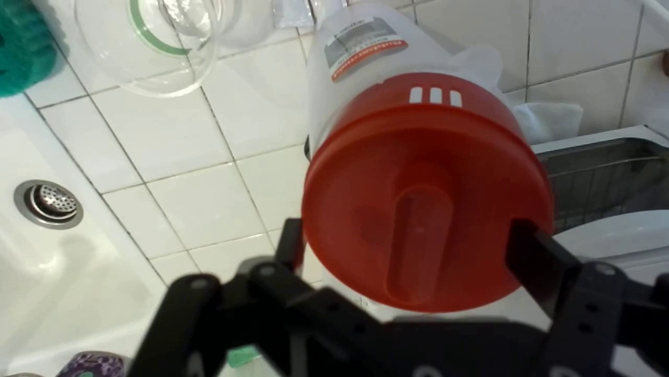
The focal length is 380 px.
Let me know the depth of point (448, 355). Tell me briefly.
Roughly 0.083 meters.

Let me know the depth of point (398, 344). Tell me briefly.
Roughly 0.077 meters.

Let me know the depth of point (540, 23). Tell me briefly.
Roughly 0.381 meters.

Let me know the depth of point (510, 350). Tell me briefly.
Roughly 0.086 meters.

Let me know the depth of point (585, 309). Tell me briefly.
Roughly 0.091 meters.

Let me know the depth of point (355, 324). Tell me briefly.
Roughly 0.086 meters.

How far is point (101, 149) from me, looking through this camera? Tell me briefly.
Point (101, 149) sits about 0.425 meters away.

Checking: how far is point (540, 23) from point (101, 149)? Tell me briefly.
Approximately 0.480 meters.

